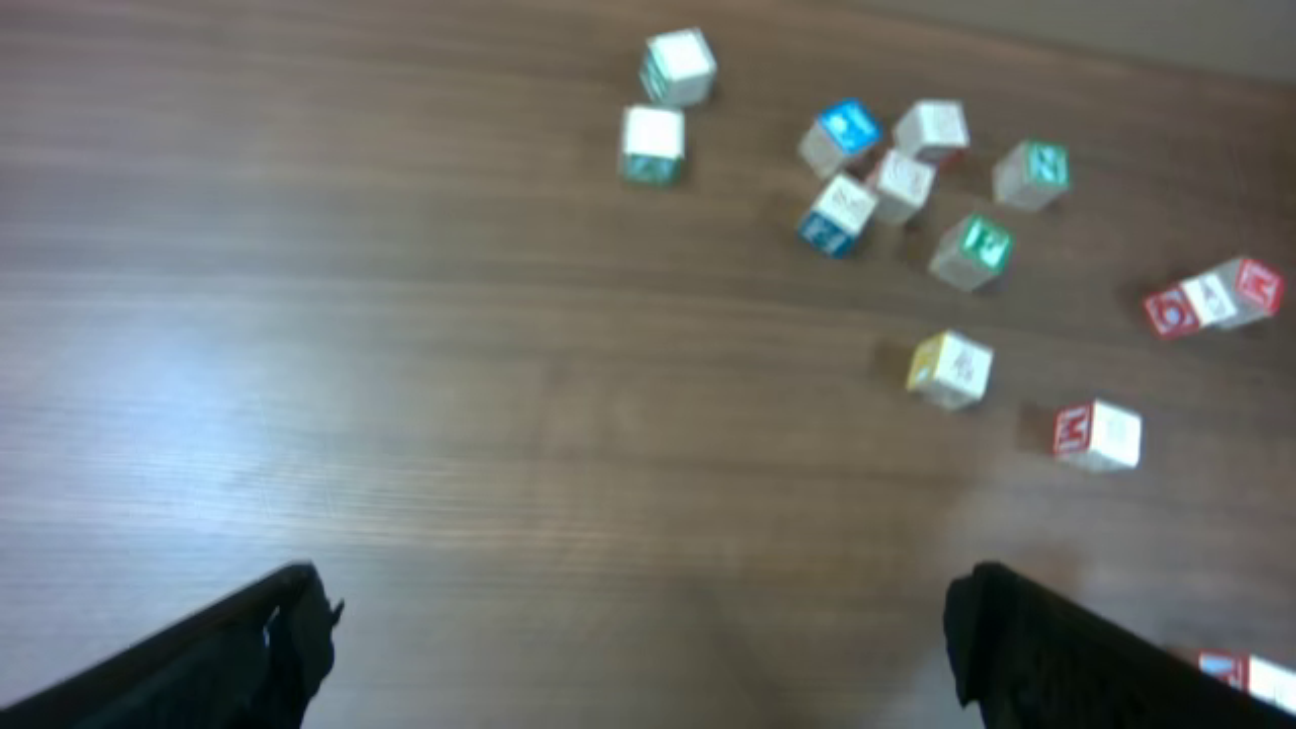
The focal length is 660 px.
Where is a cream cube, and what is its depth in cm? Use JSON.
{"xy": [677, 71], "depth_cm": 39.2}
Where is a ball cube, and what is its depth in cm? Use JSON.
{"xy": [975, 252], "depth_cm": 38.9}
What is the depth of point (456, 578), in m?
0.321
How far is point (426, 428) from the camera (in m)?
0.339
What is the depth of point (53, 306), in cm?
32.6
